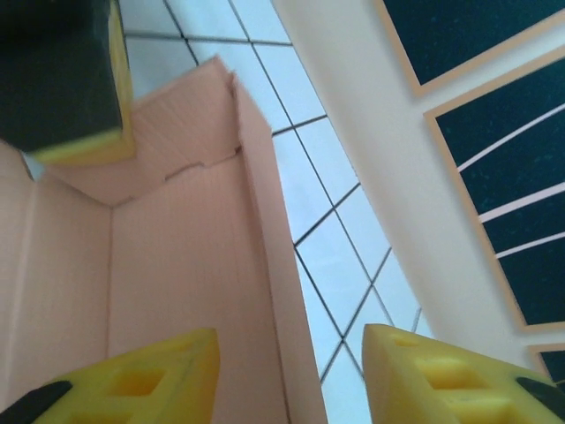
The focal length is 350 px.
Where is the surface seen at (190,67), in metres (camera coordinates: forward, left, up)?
(0.282, 0.075, 0.120)

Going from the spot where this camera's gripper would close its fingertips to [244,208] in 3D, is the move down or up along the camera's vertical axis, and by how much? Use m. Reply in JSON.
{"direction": "up", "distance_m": 0.038}

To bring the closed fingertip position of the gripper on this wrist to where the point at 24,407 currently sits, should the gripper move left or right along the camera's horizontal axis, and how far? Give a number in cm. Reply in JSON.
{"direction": "left", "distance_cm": 4.5}

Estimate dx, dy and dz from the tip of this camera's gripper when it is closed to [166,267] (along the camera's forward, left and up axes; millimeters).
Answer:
(70, 56, 10)

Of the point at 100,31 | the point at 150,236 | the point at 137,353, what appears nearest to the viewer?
the point at 137,353

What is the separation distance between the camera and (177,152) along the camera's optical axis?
0.165 metres

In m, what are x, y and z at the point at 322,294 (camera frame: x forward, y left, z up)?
(0.323, -0.037, -0.073)

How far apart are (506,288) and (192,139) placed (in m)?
0.476

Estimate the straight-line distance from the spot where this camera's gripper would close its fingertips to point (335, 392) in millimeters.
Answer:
233

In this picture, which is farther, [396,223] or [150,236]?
[396,223]

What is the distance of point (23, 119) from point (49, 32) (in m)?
0.034

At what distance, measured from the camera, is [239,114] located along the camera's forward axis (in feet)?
0.440

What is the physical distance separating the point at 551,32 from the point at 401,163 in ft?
0.661

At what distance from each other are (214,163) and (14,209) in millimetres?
87

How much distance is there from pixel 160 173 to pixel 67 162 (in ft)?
0.146

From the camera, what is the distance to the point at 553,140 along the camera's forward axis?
1.264 feet

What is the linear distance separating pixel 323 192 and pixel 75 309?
277mm

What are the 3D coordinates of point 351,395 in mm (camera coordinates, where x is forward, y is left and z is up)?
(308, -62, -159)

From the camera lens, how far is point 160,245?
0.169 meters

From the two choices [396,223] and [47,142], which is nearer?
[47,142]

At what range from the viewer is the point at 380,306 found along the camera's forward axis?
0.406 meters

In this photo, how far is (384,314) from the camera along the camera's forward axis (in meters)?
0.404

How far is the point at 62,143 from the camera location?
0.410 feet

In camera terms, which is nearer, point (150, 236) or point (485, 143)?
point (150, 236)

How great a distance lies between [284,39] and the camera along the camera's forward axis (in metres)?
0.435

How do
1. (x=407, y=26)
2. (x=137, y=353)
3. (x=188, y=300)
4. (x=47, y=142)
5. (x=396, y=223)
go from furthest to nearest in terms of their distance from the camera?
(x=396, y=223), (x=407, y=26), (x=188, y=300), (x=47, y=142), (x=137, y=353)

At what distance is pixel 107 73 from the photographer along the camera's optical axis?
0.108 m
